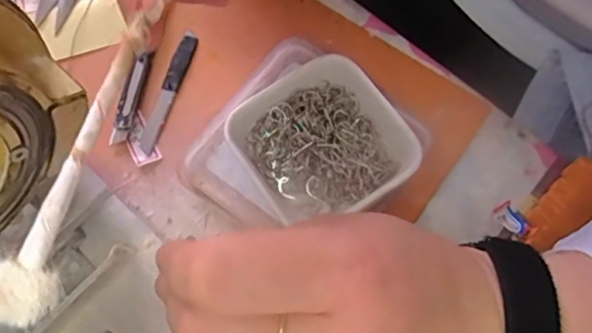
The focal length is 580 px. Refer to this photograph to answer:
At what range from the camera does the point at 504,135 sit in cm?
33.2

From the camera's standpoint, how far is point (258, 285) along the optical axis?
0.152 m

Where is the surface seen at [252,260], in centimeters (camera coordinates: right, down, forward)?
(-1.1, 2.5, 15.5)

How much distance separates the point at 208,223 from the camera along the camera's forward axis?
317 mm

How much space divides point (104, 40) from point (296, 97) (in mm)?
129

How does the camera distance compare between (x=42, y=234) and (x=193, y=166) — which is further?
(x=193, y=166)

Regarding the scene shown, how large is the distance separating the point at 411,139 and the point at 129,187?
0.157 meters

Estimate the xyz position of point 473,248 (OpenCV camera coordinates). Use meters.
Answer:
(0.071, 0.033, 0.232)

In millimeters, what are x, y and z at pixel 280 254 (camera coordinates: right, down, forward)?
(-4, 24, 157)

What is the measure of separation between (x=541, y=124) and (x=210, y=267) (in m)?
0.320

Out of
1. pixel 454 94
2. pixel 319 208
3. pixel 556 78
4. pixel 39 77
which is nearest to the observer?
pixel 39 77

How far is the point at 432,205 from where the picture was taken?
320mm

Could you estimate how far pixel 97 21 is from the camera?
0.359 metres

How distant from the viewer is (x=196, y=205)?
32.1 centimetres

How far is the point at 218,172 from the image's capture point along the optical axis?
32.5cm

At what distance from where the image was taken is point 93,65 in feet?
1.160

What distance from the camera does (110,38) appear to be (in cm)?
35.6

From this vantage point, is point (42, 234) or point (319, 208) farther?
point (319, 208)

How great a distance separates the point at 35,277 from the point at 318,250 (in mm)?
75

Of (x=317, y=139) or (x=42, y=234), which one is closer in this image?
(x=42, y=234)

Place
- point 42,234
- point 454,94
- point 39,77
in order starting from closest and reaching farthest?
1. point 42,234
2. point 39,77
3. point 454,94
